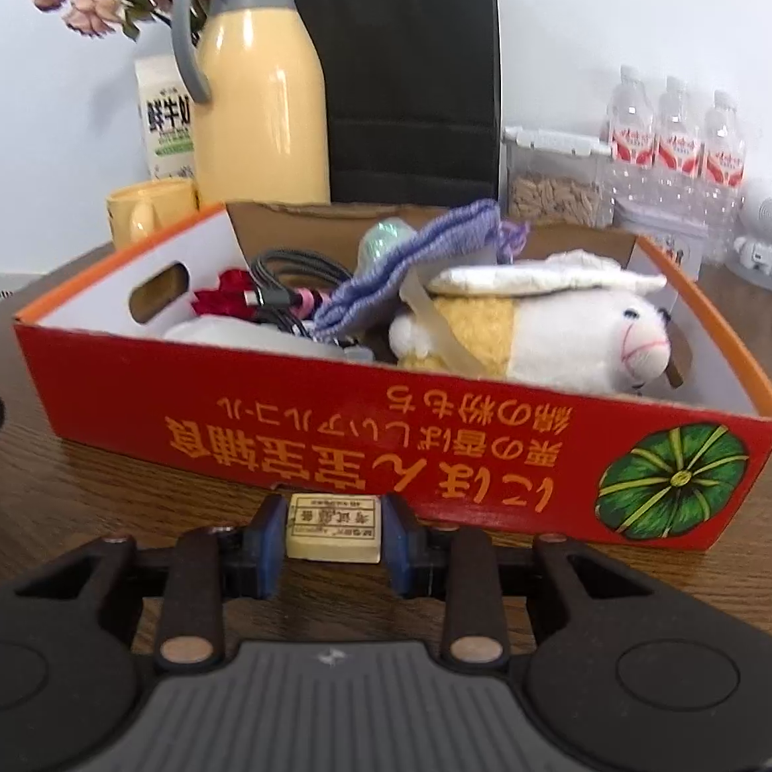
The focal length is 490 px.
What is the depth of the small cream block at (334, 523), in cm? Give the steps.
Actual span ≈ 1.8 cm
Edges: (333, 562), (335, 494)
Apparent span = √((335 - 333)² + (562 - 494)²) = 68 px
Depth = focal length · actual span / apparent span = 490 · 1.8 / 68 = 13.0 cm
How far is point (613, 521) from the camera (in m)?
0.160
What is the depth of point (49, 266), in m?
0.977
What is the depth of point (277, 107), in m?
0.402
